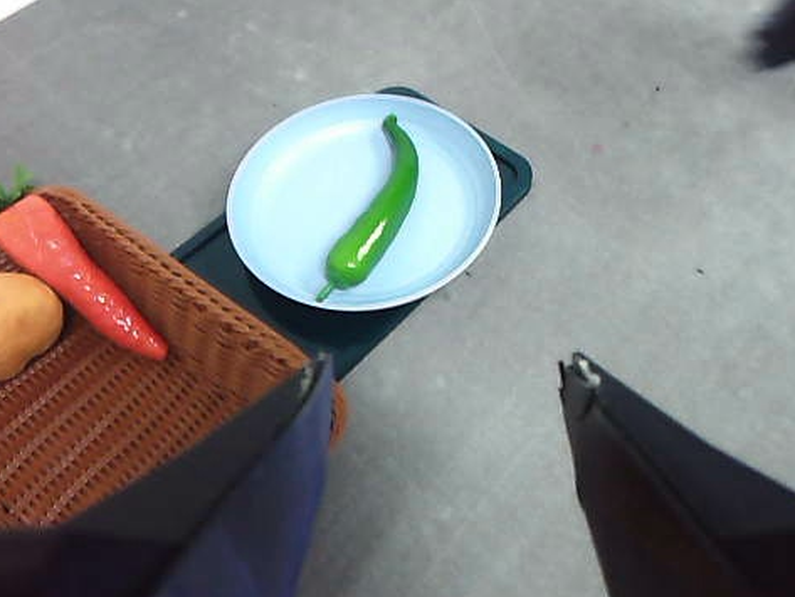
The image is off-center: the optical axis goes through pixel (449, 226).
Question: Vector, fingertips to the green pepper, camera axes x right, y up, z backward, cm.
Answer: (-6.2, 1.1, -39.8)

